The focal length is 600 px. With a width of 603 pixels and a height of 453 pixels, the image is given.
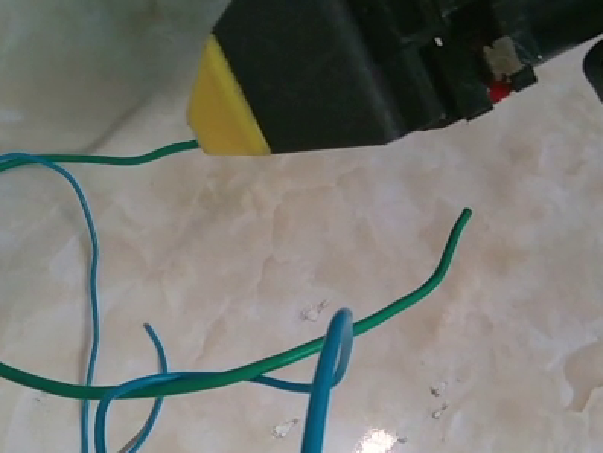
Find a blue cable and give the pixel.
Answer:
(325, 400)

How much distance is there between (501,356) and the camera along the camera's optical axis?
0.978 ft

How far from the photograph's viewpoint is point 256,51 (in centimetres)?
15.9

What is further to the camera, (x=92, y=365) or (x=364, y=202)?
(x=364, y=202)

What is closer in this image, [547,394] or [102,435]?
[102,435]

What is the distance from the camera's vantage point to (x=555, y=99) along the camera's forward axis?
0.38m

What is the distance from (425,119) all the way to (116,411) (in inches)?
5.84

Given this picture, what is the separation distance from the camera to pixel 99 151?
244 mm

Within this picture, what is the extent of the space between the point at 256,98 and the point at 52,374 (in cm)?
12.4

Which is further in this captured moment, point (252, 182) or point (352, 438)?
point (252, 182)

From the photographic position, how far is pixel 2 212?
22.0cm

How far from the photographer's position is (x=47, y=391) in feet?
0.66

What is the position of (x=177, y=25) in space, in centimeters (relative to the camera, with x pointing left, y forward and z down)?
(5.7, 28.0, -9.1)

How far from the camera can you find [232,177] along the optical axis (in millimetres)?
266

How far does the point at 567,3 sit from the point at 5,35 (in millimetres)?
206

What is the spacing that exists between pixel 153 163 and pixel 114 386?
93mm

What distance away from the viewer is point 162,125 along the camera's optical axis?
0.26m

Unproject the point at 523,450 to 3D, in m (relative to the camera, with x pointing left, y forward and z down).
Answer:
(-0.108, 0.285, 0.109)
